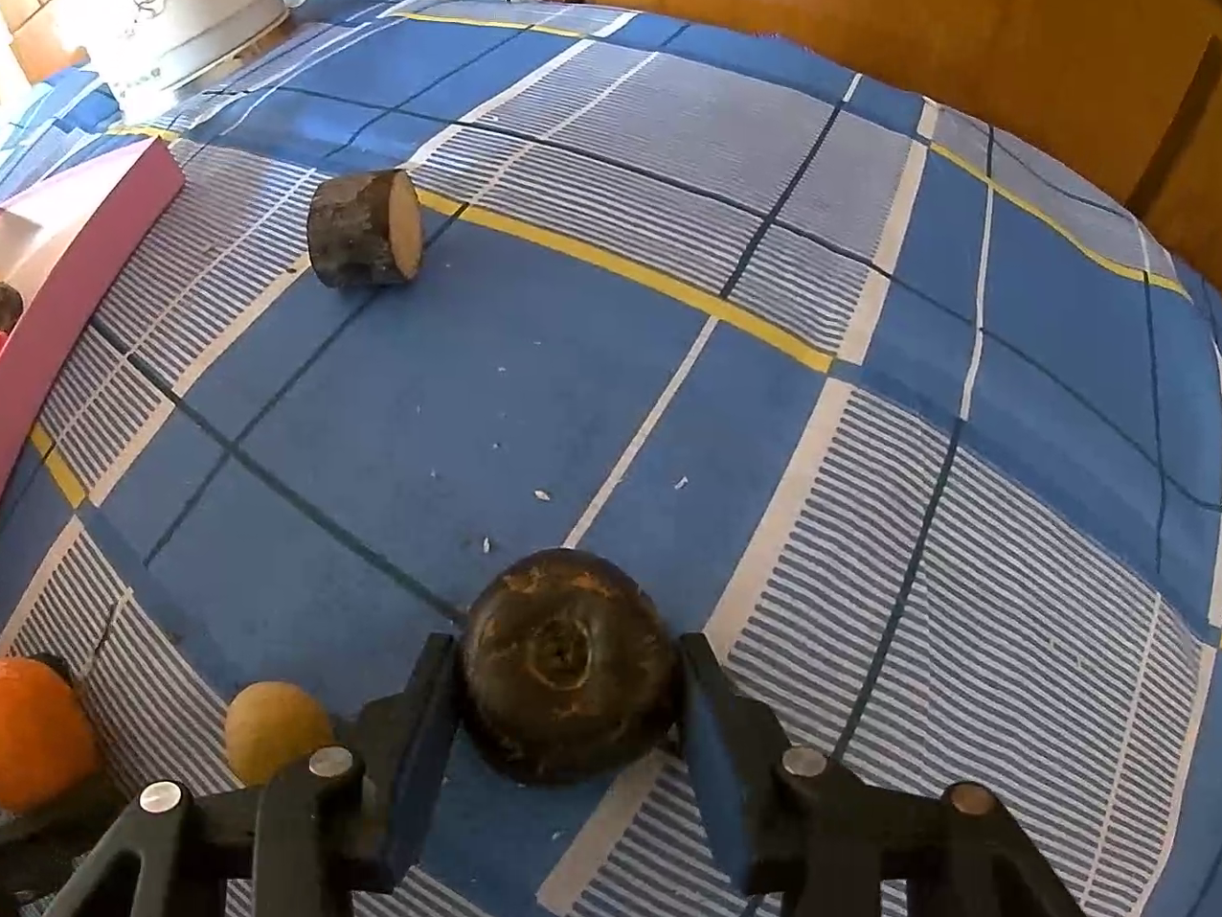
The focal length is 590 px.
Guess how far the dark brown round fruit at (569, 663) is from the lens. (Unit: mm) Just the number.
100
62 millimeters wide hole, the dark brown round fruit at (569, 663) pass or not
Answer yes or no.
yes
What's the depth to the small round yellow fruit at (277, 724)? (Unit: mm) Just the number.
100
